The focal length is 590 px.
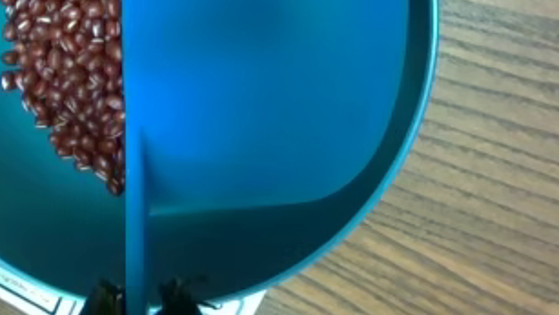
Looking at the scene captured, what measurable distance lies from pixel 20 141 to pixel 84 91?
0.104 feet

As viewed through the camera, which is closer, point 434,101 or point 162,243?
point 162,243

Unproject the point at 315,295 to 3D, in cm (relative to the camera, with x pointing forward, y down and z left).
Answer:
(28.2, 6.2, -1.5)

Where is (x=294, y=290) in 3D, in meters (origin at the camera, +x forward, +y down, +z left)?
(0.282, 0.060, -0.005)

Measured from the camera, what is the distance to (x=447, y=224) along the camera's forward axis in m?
0.28

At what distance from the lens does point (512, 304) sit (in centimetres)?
28.3

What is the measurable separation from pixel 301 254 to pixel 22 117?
0.12 meters

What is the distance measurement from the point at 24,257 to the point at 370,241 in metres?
0.15

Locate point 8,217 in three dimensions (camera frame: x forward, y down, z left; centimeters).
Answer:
(18.6, 2.1, 9.0)

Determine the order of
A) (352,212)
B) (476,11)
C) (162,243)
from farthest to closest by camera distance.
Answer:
(476,11)
(162,243)
(352,212)

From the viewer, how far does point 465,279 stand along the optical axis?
0.922ft

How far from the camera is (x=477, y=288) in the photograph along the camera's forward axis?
0.925ft

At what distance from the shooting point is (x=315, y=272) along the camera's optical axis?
28.0cm

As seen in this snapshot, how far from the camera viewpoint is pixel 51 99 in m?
0.21

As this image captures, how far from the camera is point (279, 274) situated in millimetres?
171

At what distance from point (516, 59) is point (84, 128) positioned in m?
0.18

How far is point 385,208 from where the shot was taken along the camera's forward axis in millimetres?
275

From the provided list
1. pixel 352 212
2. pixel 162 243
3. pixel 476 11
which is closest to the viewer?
pixel 352 212

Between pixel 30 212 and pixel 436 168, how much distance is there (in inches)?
6.69

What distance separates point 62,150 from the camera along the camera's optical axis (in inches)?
8.64

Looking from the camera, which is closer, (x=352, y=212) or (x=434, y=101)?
(x=352, y=212)

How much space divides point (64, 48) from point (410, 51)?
0.393 feet
